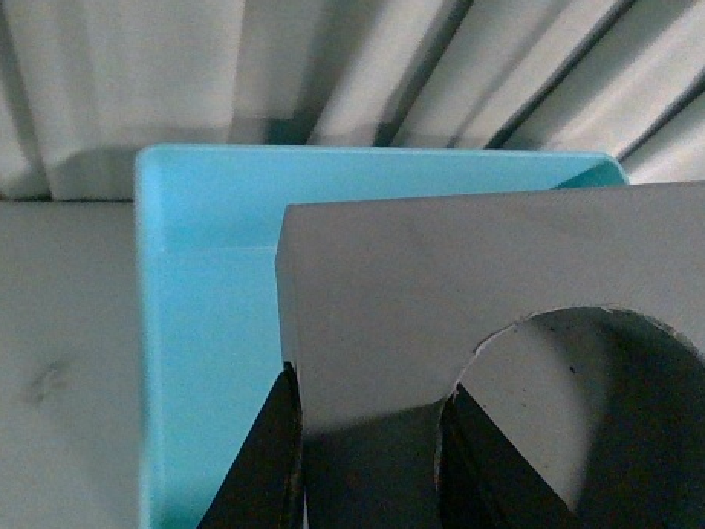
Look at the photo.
<question>What's the range from the camera to the point at x=344, y=210, in centimetres? A rough figure will do. Just the number.</question>
<answer>10</answer>
<question>Nearer to camera: the point at x=647, y=156, or the point at x=646, y=68?</question>
<answer>point at x=646, y=68</answer>
<question>depth of the point at x=563, y=184
(Unit: centimetres) A rough figure will do. Just the number.</question>
<answer>44</answer>
<question>Please compare the point at x=653, y=95 and the point at x=693, y=288 and say which is nearer to the camera.</question>
<answer>point at x=693, y=288</answer>
<question>How far does the point at x=447, y=176 lie from the point of view of this shot, in centimetres? A rough figure will do. Just the number.</question>
<answer>41</answer>
